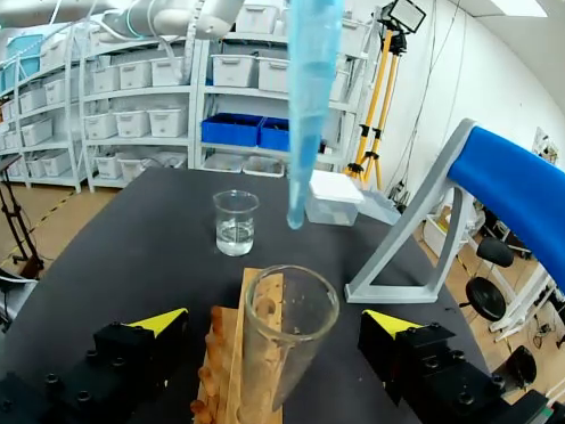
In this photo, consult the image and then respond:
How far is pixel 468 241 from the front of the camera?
172.1 cm

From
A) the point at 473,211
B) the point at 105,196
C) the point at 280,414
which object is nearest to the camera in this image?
the point at 280,414

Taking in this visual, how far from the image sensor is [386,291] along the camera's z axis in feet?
1.037

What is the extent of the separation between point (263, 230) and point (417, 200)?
10.62 inches

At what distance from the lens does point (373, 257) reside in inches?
11.35

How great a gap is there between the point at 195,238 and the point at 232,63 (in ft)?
4.733

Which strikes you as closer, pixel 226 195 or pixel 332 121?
pixel 226 195

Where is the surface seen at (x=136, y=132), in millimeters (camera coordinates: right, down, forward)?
(-1195, -676, 1643)

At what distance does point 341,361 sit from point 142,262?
0.304 metres

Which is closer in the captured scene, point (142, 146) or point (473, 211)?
point (142, 146)

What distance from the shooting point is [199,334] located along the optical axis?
234 mm

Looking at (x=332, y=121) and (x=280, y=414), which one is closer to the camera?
(x=280, y=414)

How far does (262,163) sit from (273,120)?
1.344 feet

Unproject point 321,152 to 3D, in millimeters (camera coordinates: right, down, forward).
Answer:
(303, -464, 1807)

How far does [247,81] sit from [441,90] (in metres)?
2.013

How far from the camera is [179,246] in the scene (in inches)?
14.03

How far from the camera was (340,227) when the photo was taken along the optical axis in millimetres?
476

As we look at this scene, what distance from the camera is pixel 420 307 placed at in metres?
0.310

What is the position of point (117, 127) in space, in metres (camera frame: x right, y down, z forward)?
(-1.375, -0.746, 1.592)

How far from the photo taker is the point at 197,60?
138.4 cm

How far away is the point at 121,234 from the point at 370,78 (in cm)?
169.3

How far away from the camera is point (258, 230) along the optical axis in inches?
16.83

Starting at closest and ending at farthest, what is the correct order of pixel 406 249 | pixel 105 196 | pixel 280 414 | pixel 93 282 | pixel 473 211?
pixel 280 414 → pixel 93 282 → pixel 406 249 → pixel 105 196 → pixel 473 211
